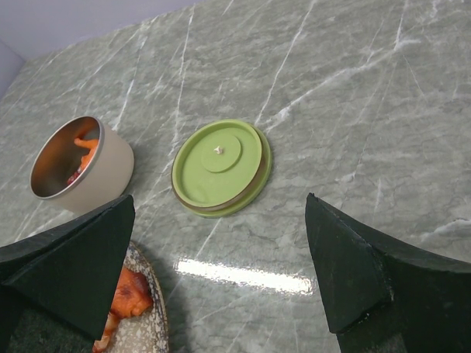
To close the gap between the food near [132, 300] and the green lid near [221, 166] by moving only the green lid near [221, 166], which way should the arm slide it in the image, left or right? Left.
To move the food near [132, 300] farther from the middle of the picture, which way would it have to go, left or right? Left.
